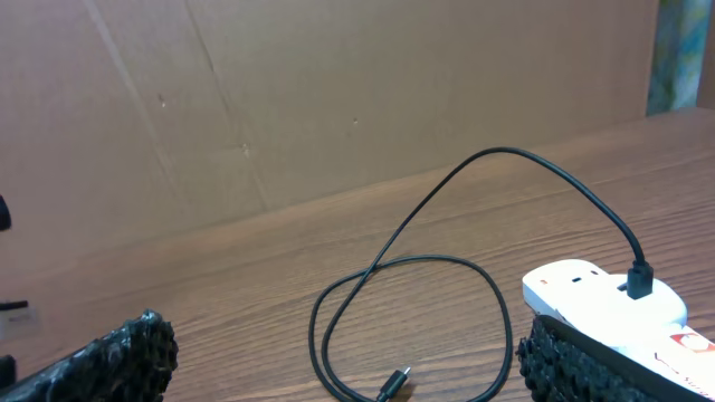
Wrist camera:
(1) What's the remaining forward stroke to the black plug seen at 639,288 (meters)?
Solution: Roughly 0.115 meters ahead of the tips.
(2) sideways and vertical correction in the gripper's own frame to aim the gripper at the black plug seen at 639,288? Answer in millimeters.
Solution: Shift 182 millimeters to the right and 76 millimeters down.
